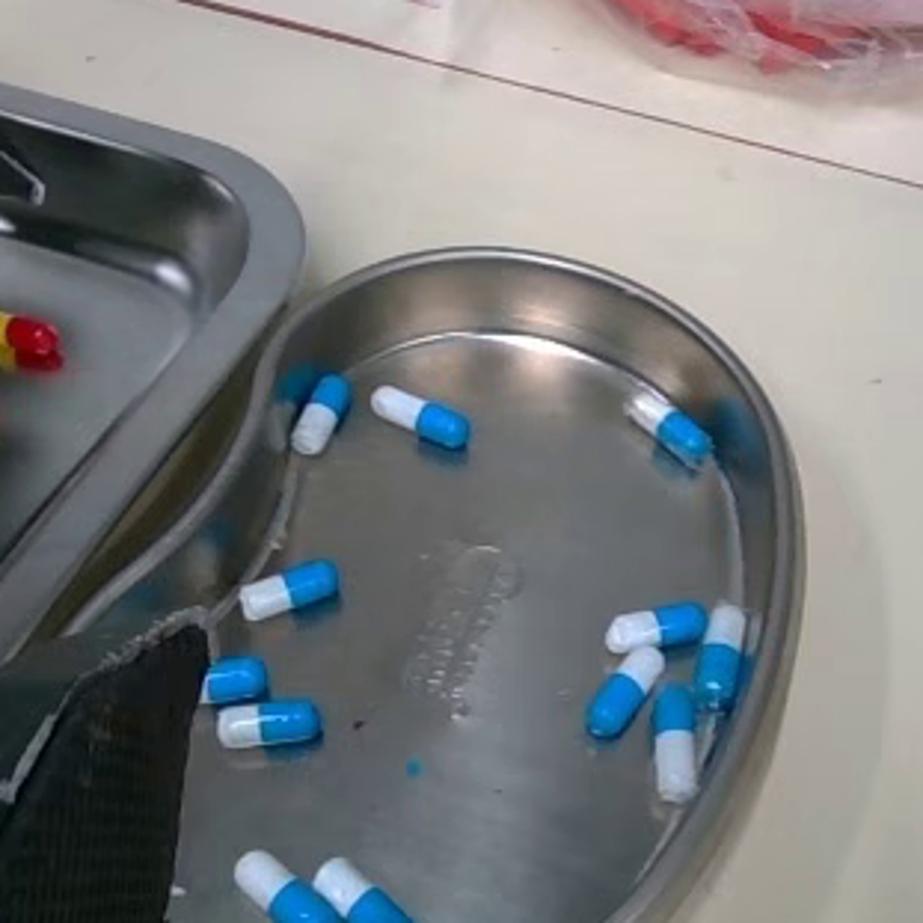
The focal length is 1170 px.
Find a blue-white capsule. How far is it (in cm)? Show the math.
Pixel: (437, 425)
Opposite edges: (372, 392), (466, 437)
Span in the image = √((466 − 372)² + (437 − 392)²) = 104 px
Real span ≈ 2.3 cm
Distance = focal length × real span / span in the image = 1170 × 2.3 / 104 = 25.9 cm
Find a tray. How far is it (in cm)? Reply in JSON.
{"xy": [538, 859], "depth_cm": 19.3}
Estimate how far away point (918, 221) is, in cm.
31.2
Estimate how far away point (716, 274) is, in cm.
29.4
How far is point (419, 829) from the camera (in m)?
0.20
